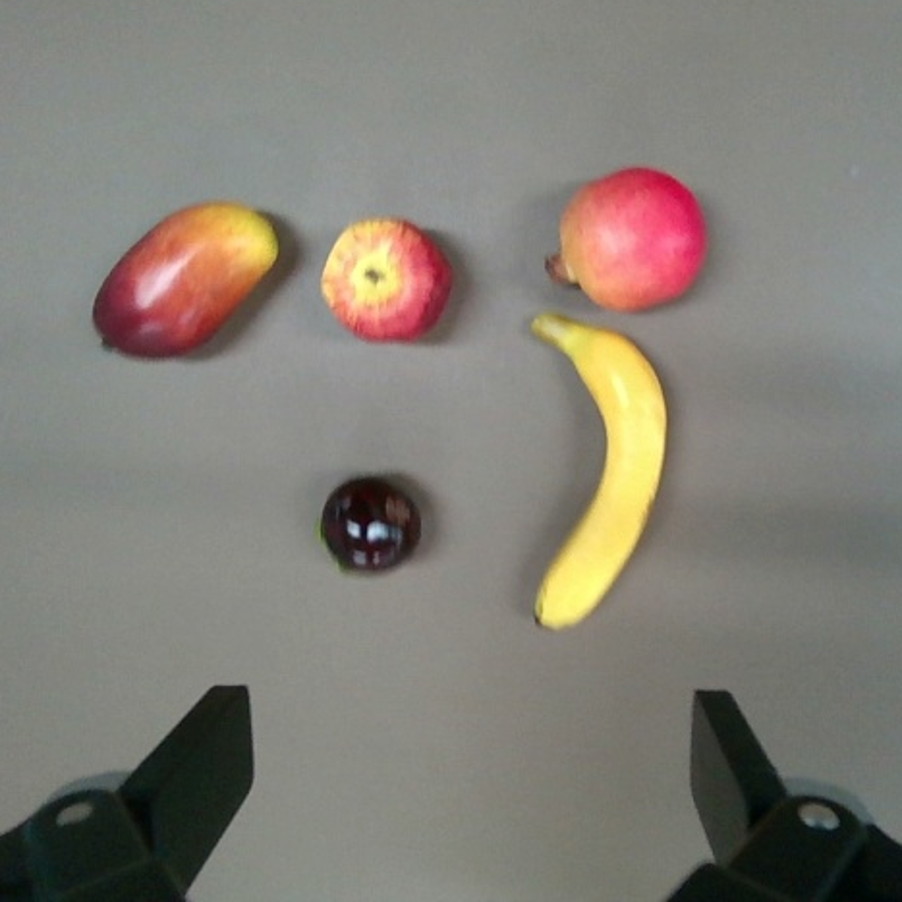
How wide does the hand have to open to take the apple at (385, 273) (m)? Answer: 0.070 m
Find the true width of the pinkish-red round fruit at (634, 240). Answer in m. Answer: 0.078 m
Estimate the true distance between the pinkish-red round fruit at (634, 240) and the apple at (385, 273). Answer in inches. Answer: 5.2 in
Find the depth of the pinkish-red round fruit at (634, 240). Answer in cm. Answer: 38.0 cm
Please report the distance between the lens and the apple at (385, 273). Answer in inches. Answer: 15.7 in
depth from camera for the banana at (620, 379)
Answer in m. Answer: 0.427 m
